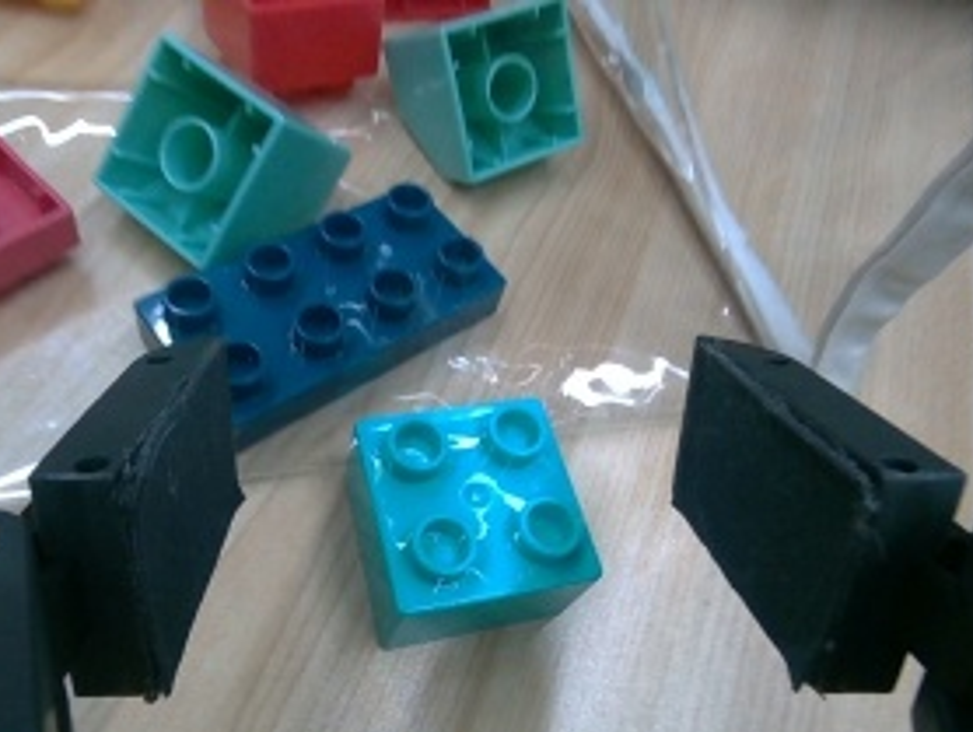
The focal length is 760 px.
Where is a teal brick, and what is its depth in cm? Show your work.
Location: (477, 68)
Edges: (400, 117), (573, 74)
Span in the image = √((573 - 400)² + (117 - 74)²) = 178 px
True span ≈ 4.0 cm
Depth = focal length · true span / span in the image = 760 · 4.0 / 178 = 17.1 cm
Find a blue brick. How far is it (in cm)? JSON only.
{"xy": [344, 295], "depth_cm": 14.1}
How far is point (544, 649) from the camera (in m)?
0.124
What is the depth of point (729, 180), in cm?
19.5
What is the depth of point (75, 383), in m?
0.135
